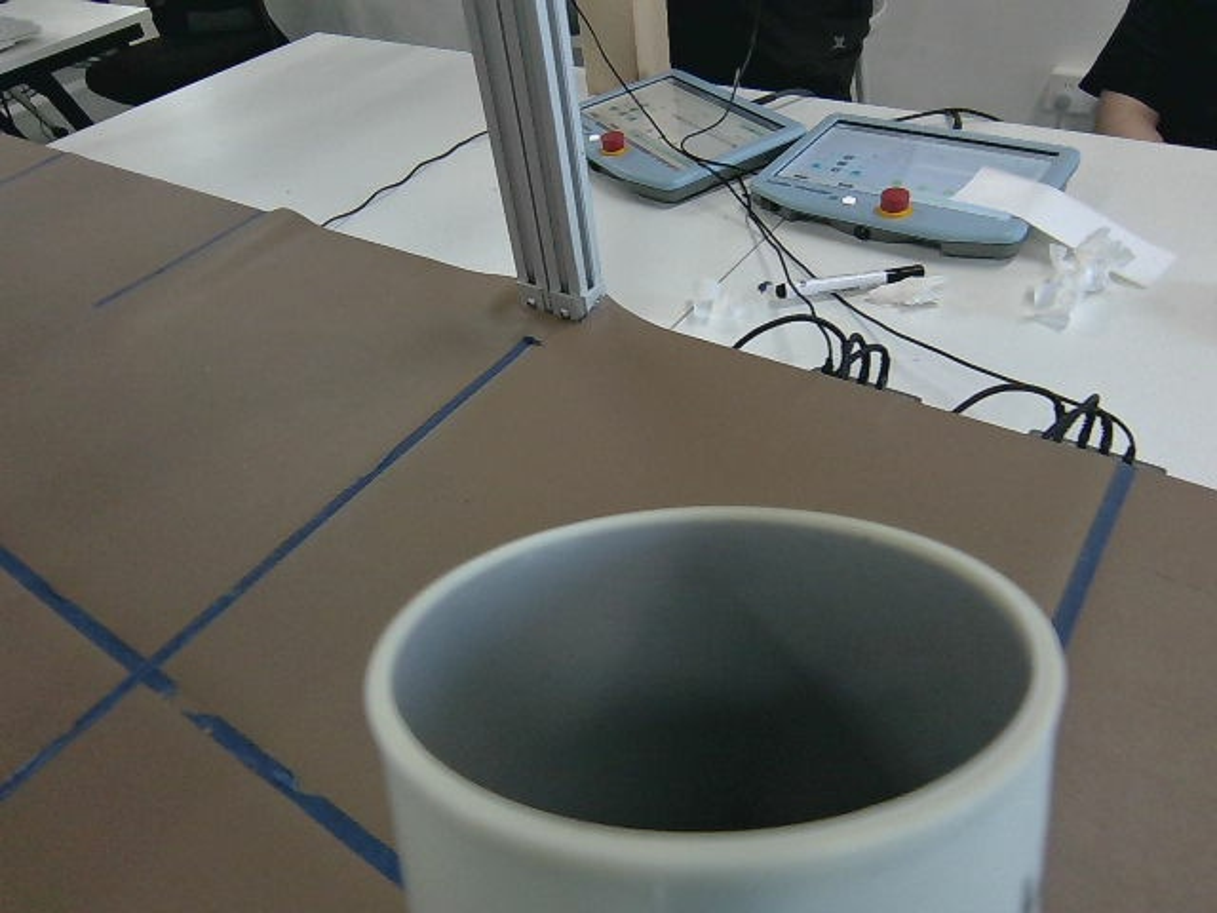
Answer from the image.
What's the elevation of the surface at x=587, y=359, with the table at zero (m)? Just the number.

0.000

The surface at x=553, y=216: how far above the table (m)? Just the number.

0.094

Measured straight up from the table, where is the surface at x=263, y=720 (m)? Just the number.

0.000

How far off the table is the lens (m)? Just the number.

0.375

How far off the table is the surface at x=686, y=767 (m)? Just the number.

0.233

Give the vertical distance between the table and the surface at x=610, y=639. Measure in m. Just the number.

0.255

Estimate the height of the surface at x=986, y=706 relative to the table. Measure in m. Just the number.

0.260

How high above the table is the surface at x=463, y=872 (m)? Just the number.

0.283

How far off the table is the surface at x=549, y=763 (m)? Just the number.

0.244

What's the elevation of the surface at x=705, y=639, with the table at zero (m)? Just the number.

0.252

